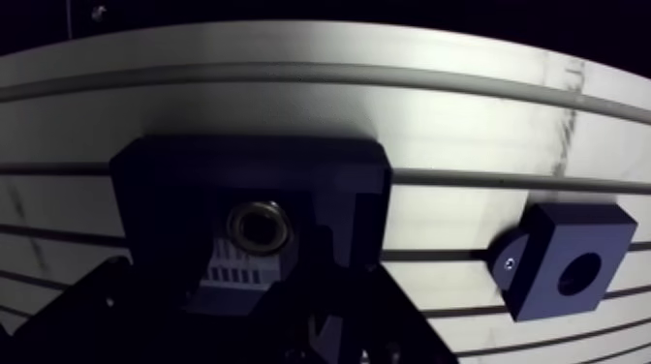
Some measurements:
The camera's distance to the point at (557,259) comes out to 0.180 m.
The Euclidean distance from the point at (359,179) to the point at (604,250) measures 0.166 m.
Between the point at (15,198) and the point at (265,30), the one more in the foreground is the point at (265,30).
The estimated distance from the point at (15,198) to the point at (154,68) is 0.148 m.
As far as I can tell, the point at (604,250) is 0.178 m from the camera.
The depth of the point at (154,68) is 0.163 m.
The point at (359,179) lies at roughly 0.153 m from the camera.
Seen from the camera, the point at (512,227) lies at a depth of 0.198 m.
